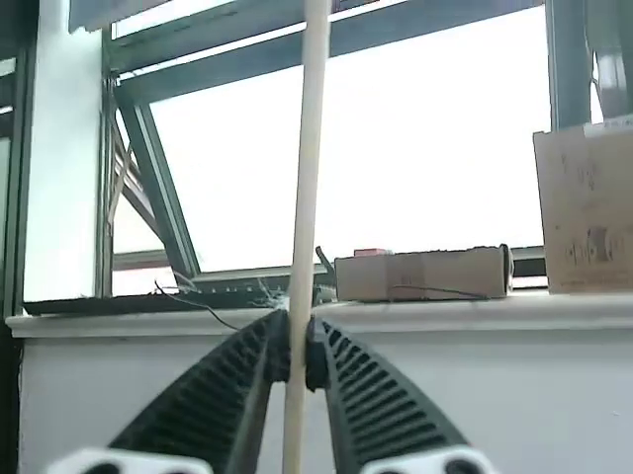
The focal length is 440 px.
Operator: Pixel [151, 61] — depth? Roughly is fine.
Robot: 33 inches from the camera.
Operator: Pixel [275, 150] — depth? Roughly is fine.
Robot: 32 inches from the camera.
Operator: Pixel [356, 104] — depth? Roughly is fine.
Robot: 29 inches from the camera.
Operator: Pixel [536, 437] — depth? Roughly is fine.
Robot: 17 inches from the camera.
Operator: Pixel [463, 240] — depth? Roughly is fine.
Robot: 27 inches from the camera.
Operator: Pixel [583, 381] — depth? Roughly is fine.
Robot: 17 inches from the camera.
